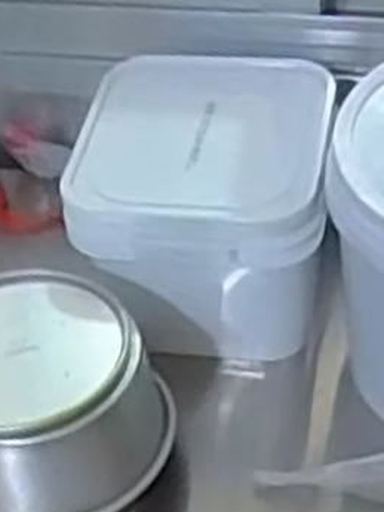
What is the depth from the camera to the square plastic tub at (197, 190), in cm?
82.4
